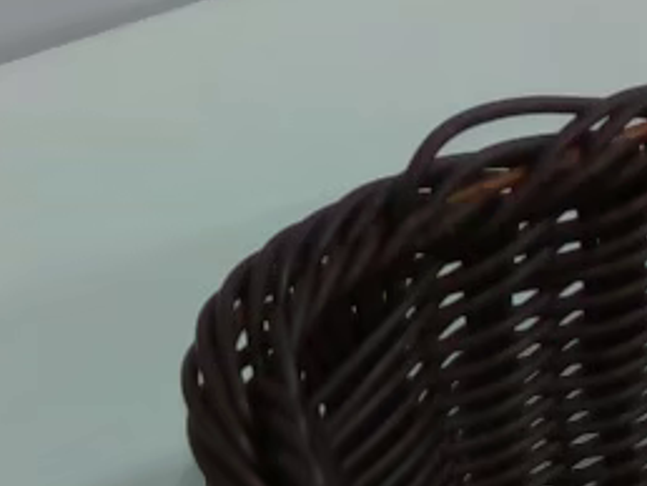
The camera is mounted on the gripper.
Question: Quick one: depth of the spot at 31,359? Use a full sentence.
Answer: The camera is separated from the spot at 31,359 by 42.6 cm.

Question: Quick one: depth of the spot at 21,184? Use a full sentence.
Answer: The camera is separated from the spot at 21,184 by 47.2 cm.

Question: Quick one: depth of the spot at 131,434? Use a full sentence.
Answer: The camera is separated from the spot at 131,434 by 40.8 cm.

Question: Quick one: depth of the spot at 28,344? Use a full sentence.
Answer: The camera is separated from the spot at 28,344 by 43.0 cm.

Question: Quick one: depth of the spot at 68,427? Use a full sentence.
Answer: The camera is separated from the spot at 68,427 by 41.0 cm.

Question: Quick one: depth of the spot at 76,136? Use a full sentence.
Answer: The camera is separated from the spot at 76,136 by 48.5 cm.

